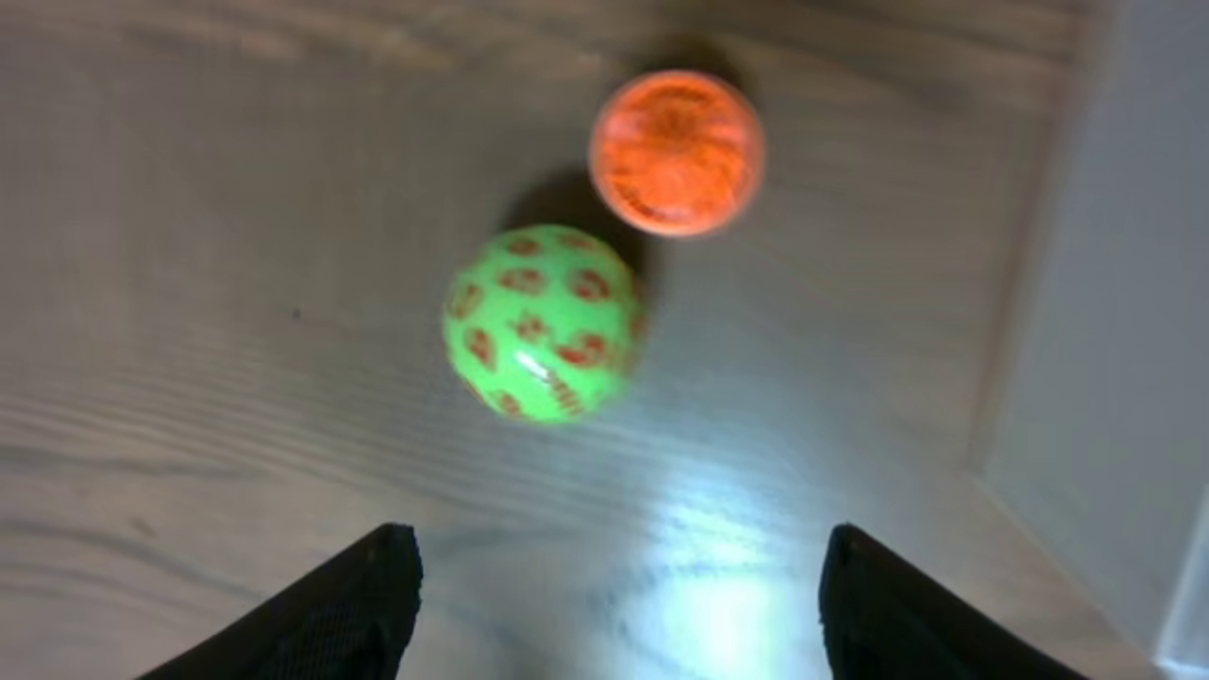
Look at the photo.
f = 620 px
Q: Would the green ball @ x=543, y=308 have a smaller row number than the orange ball @ x=677, y=135 in an image array where row 0 is the top?
A: No
Q: If the image is covered over from the top downward, is the orange ball @ x=677, y=135 hidden before the green ball @ x=543, y=308?
A: Yes
